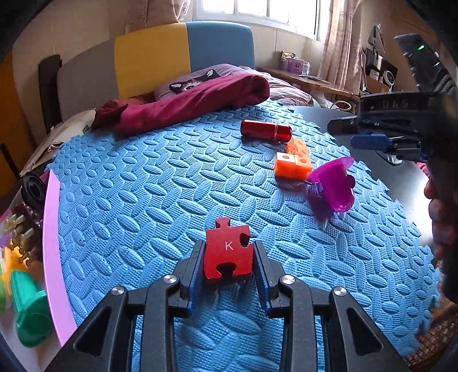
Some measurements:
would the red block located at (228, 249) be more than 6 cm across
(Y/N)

N

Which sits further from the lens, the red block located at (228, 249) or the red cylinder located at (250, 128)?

the red cylinder

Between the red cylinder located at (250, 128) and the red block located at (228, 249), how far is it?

18.0 cm

